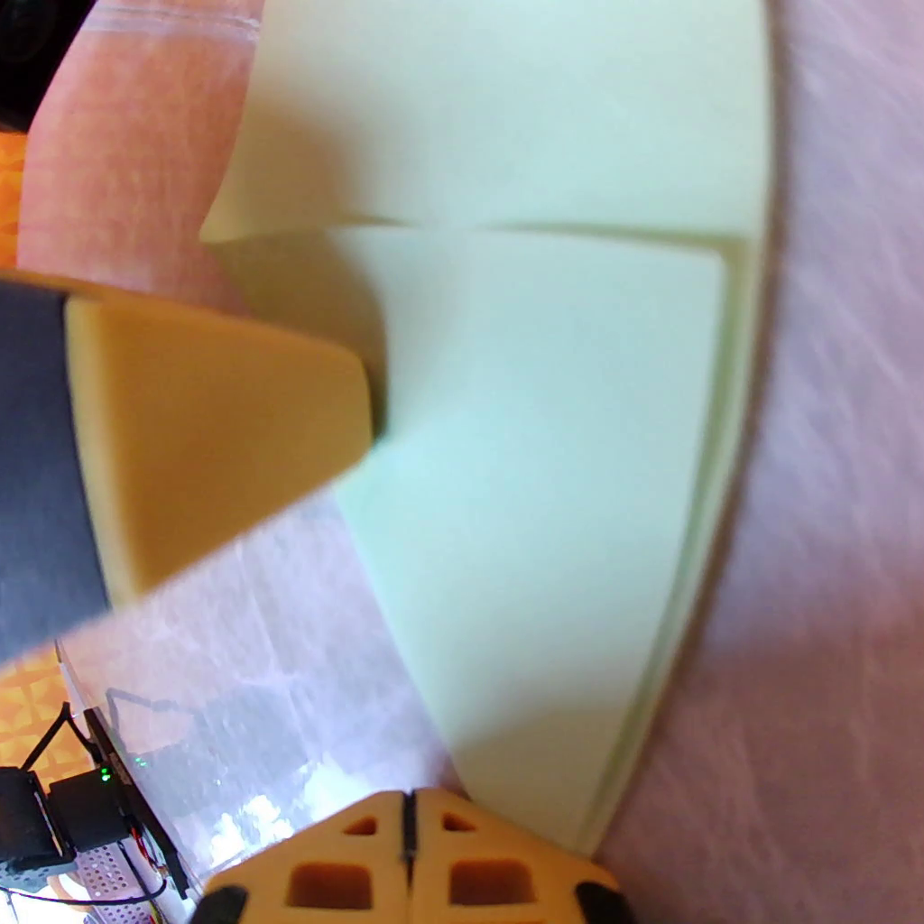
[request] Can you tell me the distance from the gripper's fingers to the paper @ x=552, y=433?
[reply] It measures 6.4 centimetres.
